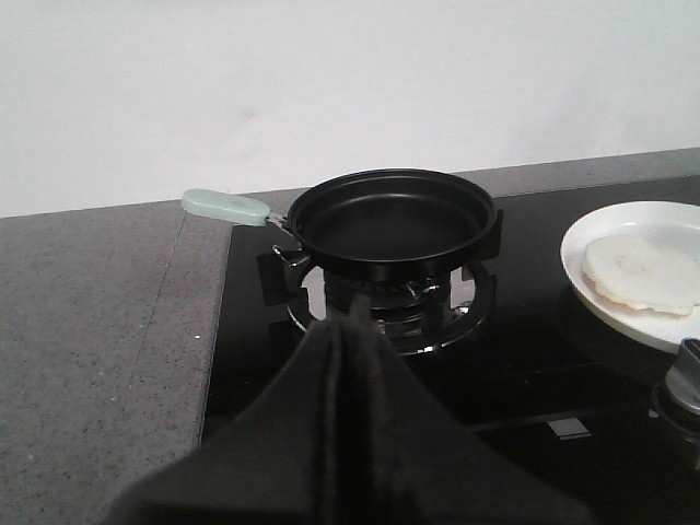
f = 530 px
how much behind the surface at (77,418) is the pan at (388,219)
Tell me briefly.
That's about 10.4 cm.
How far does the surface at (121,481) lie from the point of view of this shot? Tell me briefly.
It's 32.4 cm away.
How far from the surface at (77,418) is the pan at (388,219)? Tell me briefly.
About 28.2 cm, straight-line.
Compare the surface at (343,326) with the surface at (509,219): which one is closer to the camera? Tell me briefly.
the surface at (343,326)
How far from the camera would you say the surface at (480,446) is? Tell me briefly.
I'd say 7.2 cm.
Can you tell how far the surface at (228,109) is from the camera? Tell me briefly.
The depth is 65.0 cm.
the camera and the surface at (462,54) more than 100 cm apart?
no
